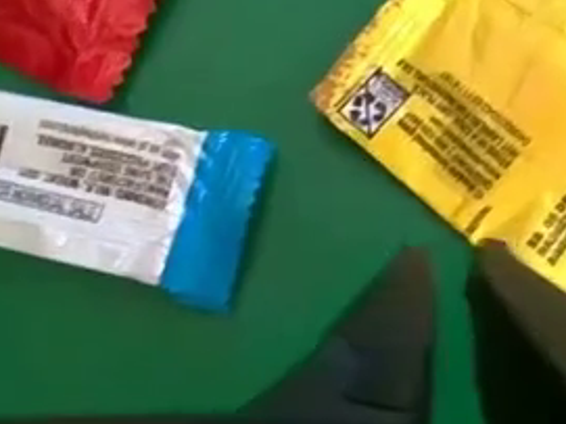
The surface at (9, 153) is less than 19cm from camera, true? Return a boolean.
True
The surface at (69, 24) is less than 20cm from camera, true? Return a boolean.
True
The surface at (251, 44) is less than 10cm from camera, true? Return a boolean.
False
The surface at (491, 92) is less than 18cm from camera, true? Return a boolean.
True
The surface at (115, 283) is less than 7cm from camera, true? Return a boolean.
False
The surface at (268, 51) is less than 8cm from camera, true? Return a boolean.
False
